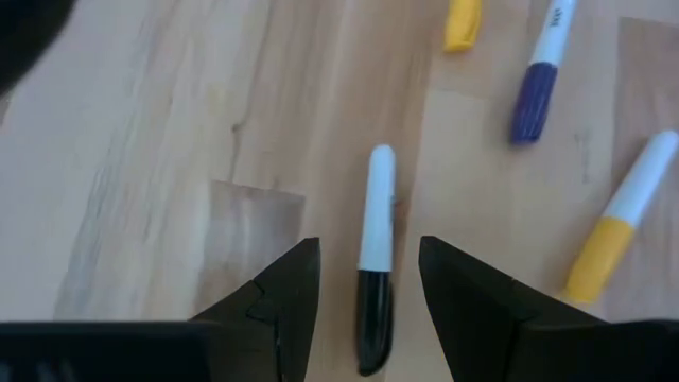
- camera-nearest of the black-and-white marker at (370, 255) and the spot at pixel (312, 253): spot at pixel (312, 253)
- the spot at pixel (614, 55) distance to camera (m): 0.160
- viewer distance to the purple-capped marker at (539, 73) (m): 0.146
- 3D dist the spot at pixel (378, 198) to the purple-capped marker at (539, 73) (m): 0.089
- distance from camera to the spot at pixel (378, 198) (m): 0.135
- the spot at pixel (629, 30) distance from viewpoint (m): 0.162
- the yellow-ended marker at (622, 216) z distance from camera (m): 0.139
